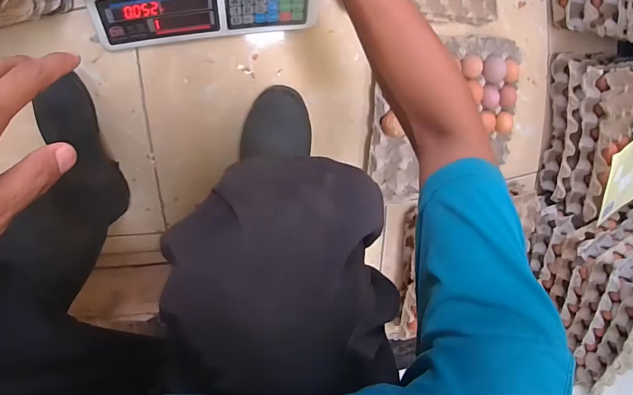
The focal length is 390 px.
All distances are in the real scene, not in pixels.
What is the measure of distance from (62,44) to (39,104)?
4.02 inches

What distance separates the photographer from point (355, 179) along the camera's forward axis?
243 mm

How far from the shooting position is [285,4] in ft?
1.610

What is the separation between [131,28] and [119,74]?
0.088 meters

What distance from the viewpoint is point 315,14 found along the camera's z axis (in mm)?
524

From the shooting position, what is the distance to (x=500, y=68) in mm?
616

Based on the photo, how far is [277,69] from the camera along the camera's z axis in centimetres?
57.3

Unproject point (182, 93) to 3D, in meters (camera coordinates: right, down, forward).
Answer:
(-0.203, -0.158, 0.556)

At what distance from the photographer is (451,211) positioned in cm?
27.3

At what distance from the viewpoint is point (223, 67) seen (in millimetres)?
557

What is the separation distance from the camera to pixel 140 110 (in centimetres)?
55.3

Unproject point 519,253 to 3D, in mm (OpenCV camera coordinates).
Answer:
(146, 44, 248)

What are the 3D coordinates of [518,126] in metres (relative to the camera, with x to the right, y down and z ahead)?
(0.440, -0.128, 0.748)

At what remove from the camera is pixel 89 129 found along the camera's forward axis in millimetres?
480
